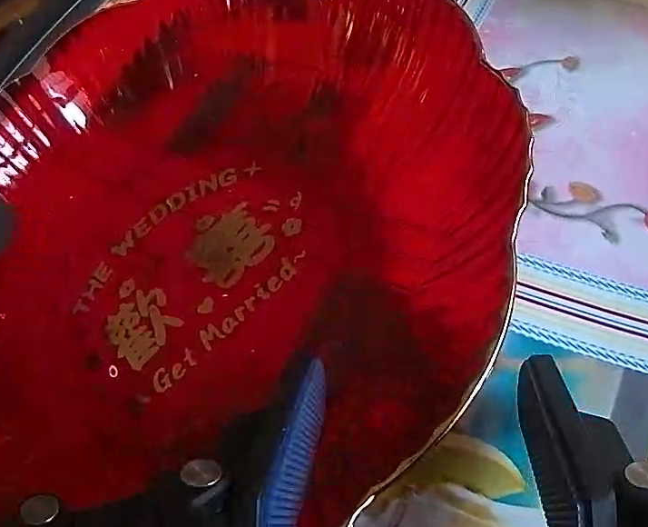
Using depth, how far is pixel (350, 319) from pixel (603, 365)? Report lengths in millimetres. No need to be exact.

67

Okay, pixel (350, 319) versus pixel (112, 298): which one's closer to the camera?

pixel (350, 319)

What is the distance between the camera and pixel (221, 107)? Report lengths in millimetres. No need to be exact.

207

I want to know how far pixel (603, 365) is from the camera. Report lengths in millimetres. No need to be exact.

123

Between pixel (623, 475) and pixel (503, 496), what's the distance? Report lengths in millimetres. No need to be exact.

50

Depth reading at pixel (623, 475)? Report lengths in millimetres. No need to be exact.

71

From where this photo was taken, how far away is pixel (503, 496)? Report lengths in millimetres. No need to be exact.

116

